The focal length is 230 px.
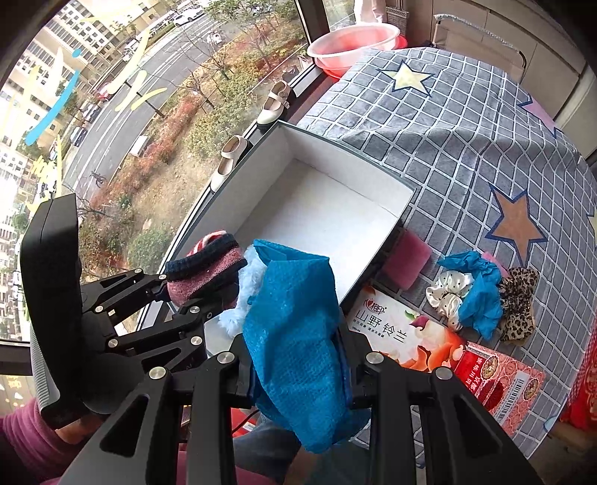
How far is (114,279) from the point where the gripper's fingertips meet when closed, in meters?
0.158

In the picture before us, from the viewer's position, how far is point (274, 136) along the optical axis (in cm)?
28.3

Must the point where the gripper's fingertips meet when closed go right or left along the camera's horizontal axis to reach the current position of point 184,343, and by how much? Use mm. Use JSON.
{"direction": "left", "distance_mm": 67}

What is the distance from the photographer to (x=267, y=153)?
0.298 m

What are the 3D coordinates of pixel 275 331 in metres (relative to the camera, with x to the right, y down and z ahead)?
(-0.009, 0.028, 0.082)

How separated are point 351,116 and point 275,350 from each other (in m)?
0.405

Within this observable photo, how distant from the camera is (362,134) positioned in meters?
0.323

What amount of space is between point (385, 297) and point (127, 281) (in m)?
0.250

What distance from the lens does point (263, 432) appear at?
0.351 m

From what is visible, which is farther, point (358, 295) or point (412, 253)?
point (412, 253)

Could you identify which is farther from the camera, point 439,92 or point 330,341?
point 439,92

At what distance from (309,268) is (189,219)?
2.873 ft

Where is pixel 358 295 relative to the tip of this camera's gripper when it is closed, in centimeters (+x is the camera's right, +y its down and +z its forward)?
(6.2, 0.7, 11.3)

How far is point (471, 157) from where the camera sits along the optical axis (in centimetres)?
28.9

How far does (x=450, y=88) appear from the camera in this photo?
307 millimetres

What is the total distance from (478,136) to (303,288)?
16.05 inches

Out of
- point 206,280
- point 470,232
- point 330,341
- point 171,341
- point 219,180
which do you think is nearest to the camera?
point 330,341

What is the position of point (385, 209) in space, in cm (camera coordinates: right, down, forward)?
(12.1, -6.6, 30.8)

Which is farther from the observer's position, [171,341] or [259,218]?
[259,218]

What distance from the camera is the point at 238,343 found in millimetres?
90

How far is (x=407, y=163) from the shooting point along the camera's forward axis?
1.037 feet

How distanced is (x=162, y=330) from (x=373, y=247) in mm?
269

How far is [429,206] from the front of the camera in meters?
0.298

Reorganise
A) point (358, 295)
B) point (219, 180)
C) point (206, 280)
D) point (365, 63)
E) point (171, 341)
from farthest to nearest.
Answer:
point (219, 180), point (365, 63), point (358, 295), point (206, 280), point (171, 341)

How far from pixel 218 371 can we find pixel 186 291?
9.5cm

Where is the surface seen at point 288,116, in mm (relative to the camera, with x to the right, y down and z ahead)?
(-51, -598, 863)

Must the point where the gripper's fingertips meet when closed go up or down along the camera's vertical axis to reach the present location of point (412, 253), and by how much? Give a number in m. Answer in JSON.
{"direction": "up", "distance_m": 0.039}
